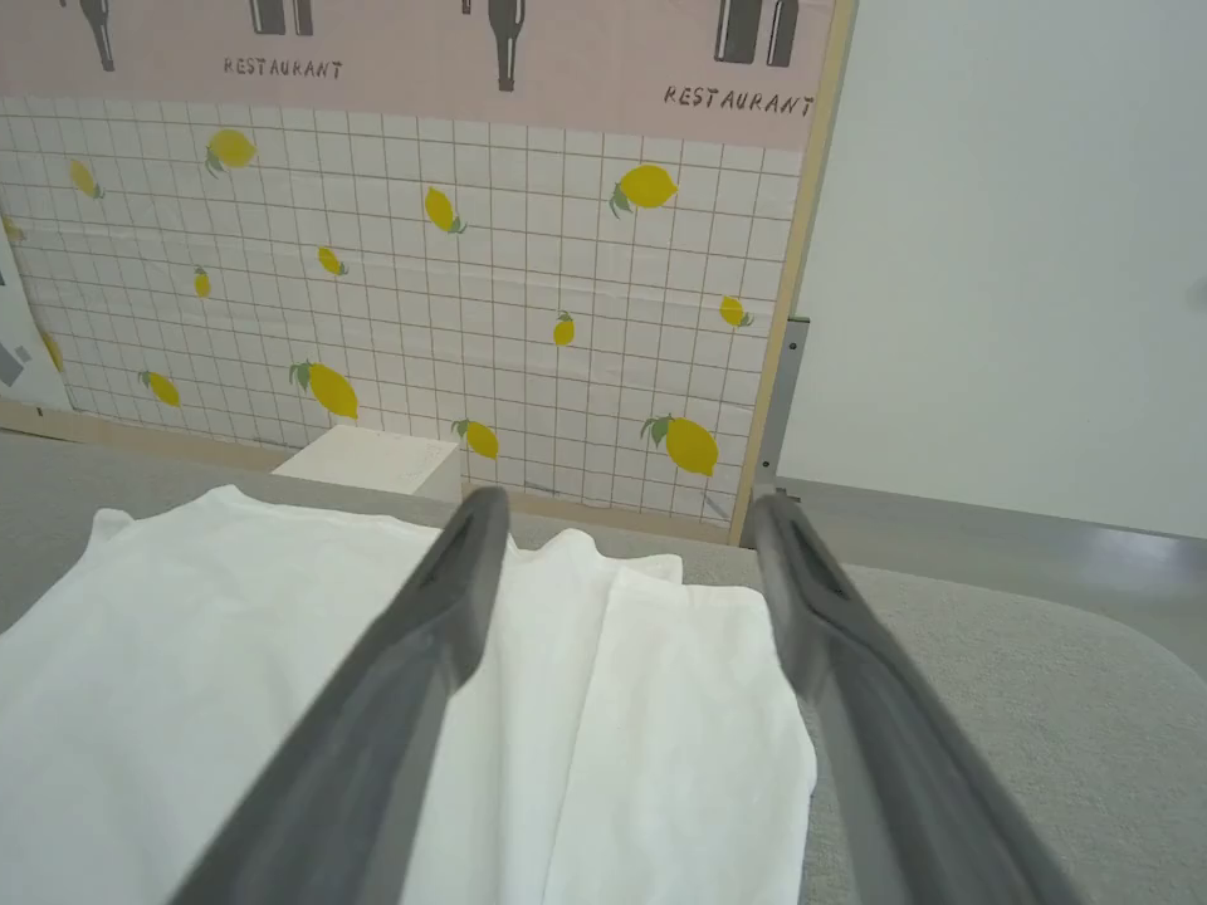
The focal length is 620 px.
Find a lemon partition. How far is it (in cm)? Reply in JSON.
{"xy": [430, 289], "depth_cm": 90.8}
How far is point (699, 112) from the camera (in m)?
0.737
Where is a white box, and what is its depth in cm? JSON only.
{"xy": [367, 458], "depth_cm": 96.5}
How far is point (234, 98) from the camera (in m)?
0.832
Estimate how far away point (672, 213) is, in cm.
79.4
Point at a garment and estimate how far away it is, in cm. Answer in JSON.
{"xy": [117, 680], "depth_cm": 29.9}
